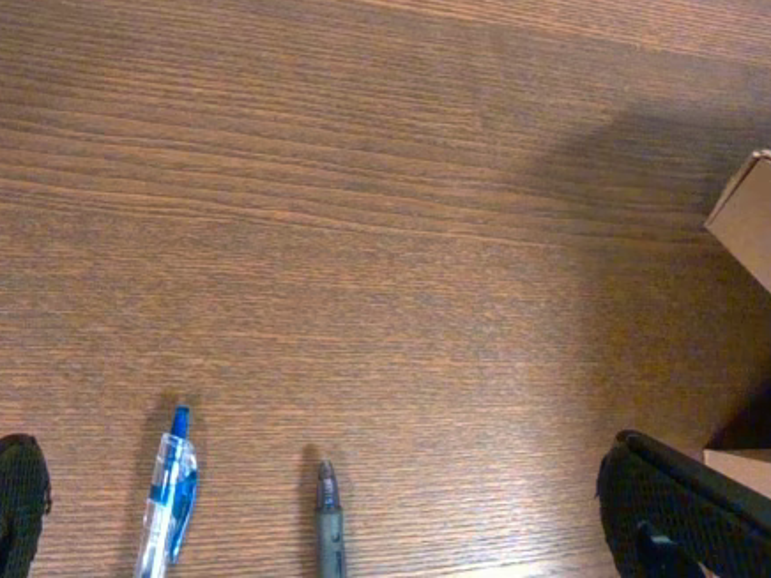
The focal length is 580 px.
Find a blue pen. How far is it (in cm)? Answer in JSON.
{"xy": [172, 499], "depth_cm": 20.4}
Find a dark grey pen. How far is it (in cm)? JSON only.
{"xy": [328, 509], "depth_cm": 21.8}
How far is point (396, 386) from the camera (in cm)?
23.5
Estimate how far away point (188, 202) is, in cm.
22.7
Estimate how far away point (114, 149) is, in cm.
22.4
